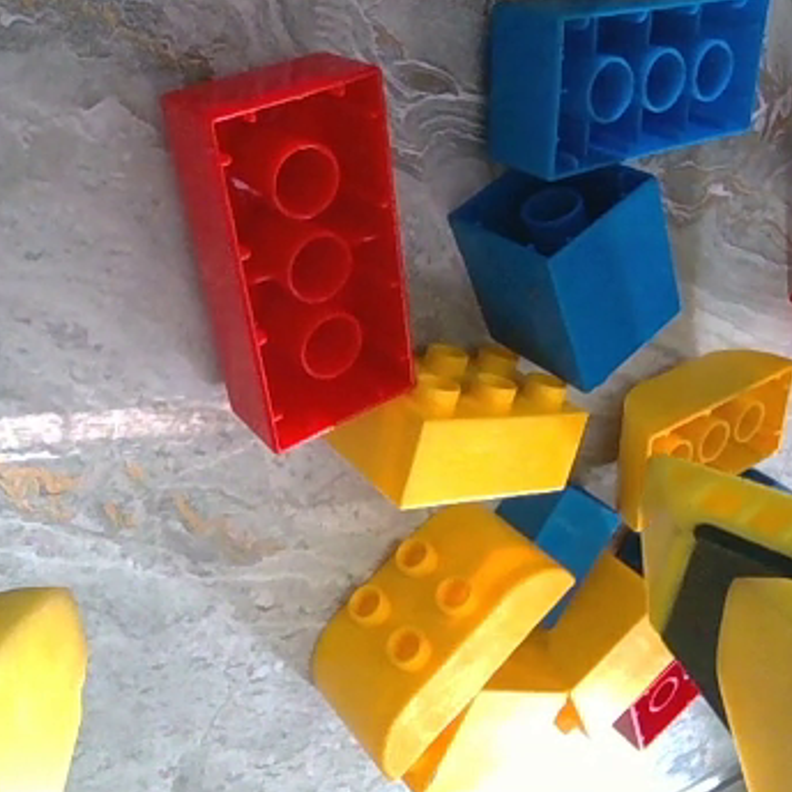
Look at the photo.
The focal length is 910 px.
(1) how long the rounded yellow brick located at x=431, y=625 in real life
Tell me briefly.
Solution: around 2.3 inches
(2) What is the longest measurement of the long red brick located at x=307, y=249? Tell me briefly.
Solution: Around 2.6 inches, longest side.
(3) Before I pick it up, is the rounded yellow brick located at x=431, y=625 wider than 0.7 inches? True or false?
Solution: true
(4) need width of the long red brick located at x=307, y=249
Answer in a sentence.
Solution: I'd estimate 1.4 inches.
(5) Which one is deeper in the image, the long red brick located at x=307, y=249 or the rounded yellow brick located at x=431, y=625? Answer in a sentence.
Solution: The more distant is the rounded yellow brick.
